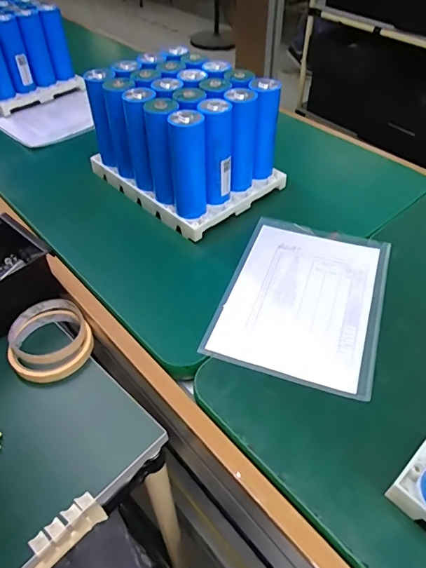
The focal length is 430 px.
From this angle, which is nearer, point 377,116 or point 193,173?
point 193,173

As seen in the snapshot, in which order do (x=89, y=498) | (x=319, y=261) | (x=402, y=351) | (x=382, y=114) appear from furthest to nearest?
(x=382, y=114) > (x=319, y=261) > (x=402, y=351) > (x=89, y=498)

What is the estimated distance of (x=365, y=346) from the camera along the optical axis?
43.1 centimetres

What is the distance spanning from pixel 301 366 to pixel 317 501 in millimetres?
124

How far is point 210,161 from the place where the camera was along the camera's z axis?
19.87 inches

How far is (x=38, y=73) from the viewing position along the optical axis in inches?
31.13

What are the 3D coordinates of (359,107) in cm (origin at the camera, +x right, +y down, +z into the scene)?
(73.2, -87.8, 213.9)

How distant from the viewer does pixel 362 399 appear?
1.270 ft

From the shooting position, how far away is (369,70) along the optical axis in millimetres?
2007

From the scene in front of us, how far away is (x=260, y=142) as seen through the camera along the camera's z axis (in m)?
0.556

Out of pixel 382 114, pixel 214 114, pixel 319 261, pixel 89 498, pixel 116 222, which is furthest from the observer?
pixel 382 114

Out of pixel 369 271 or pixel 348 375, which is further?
pixel 369 271

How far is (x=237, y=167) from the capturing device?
551mm

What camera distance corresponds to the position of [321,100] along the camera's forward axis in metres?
2.222

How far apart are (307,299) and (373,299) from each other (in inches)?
2.79

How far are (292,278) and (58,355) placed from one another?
27.4 cm

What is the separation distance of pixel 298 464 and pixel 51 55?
2.668 feet

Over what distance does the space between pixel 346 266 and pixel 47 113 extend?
0.630 meters

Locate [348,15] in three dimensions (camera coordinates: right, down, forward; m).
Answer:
(0.593, -1.172, 1.878)

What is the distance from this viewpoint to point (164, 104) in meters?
0.486

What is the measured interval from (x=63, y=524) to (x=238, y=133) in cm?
44.2

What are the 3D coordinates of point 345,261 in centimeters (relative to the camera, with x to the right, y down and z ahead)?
(16.0, -2.7, 51.6)

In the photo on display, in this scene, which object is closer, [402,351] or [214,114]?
[402,351]
